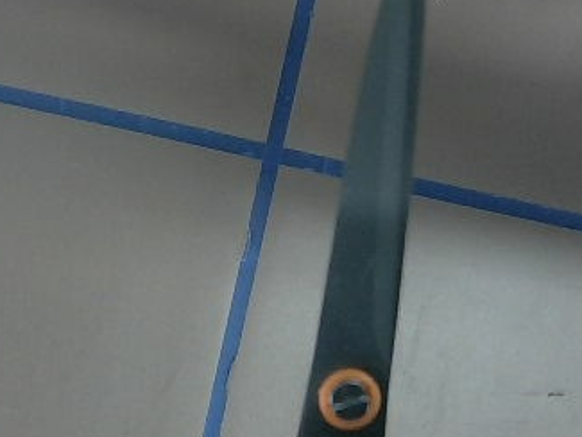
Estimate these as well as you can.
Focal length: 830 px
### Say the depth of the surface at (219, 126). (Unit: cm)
Depth: 47.0 cm.

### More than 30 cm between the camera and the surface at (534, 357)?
Yep.

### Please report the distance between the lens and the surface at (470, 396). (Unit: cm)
About 49.5 cm from the camera.

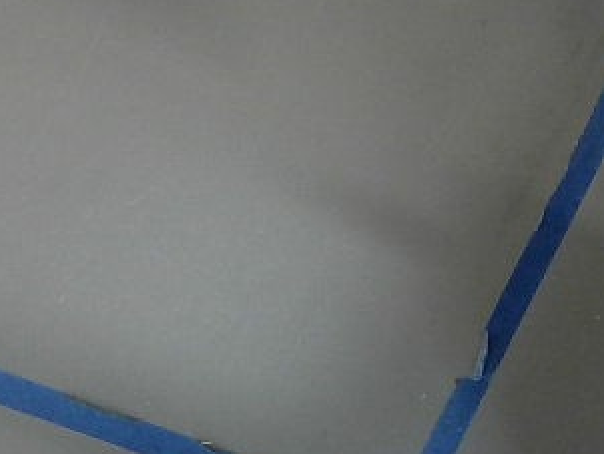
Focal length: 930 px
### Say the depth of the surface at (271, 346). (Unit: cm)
Depth: 28.7 cm.

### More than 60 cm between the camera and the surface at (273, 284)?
Nope.

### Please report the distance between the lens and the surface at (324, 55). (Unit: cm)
About 26.5 cm from the camera.

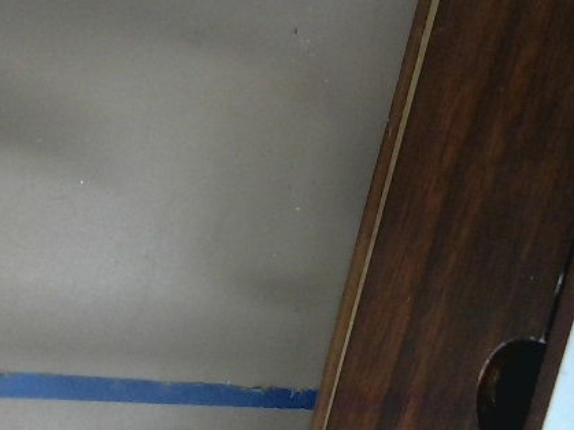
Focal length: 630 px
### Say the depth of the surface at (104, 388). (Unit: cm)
Depth: 25.2 cm.

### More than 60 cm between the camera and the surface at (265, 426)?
Nope.

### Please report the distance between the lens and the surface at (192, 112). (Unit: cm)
About 24.1 cm from the camera.

